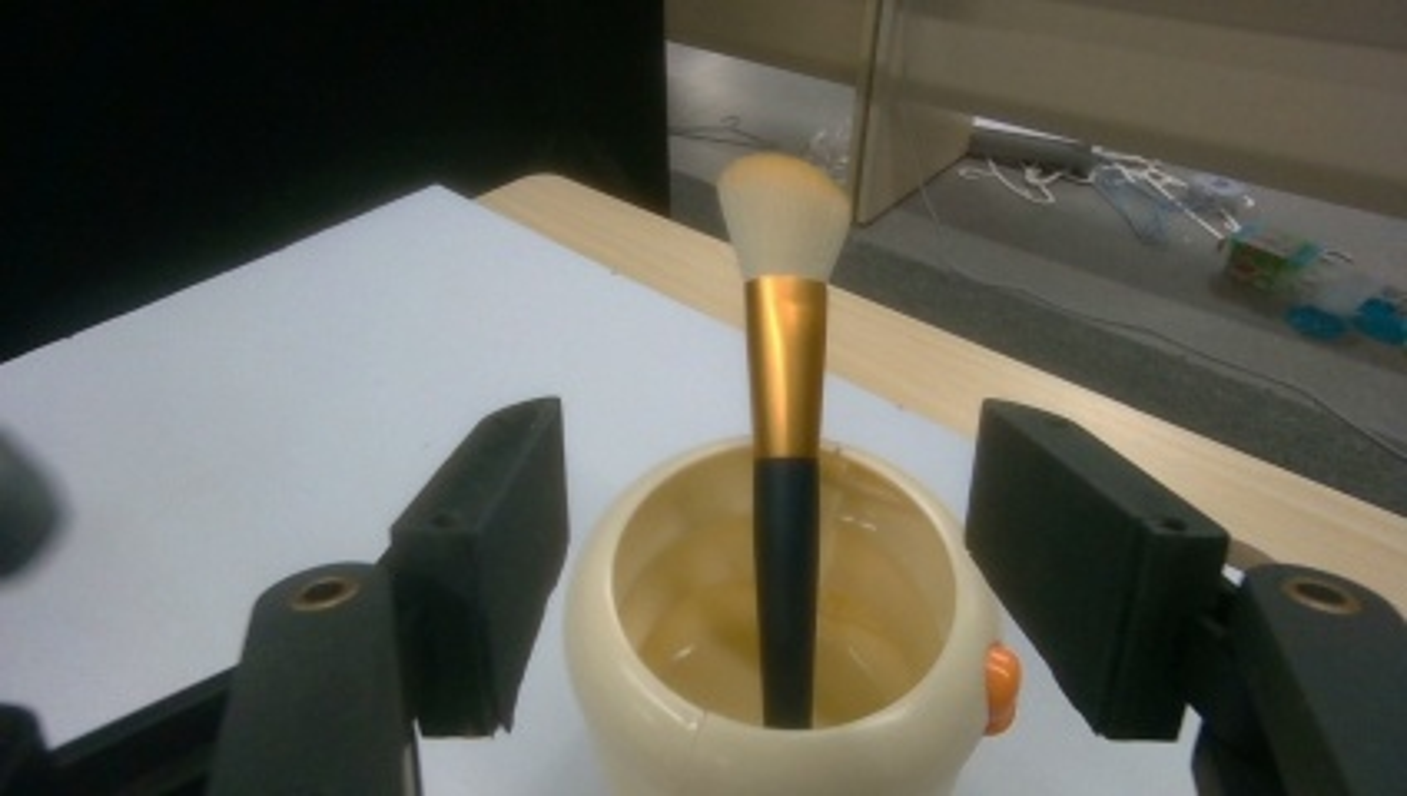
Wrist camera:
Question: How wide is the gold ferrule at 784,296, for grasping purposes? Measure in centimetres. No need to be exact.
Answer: 2 centimetres

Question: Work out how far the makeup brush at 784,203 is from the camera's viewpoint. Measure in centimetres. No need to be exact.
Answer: 18 centimetres

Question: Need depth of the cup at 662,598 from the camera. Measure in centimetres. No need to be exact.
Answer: 22 centimetres

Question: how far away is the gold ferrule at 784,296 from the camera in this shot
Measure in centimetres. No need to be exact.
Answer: 19 centimetres

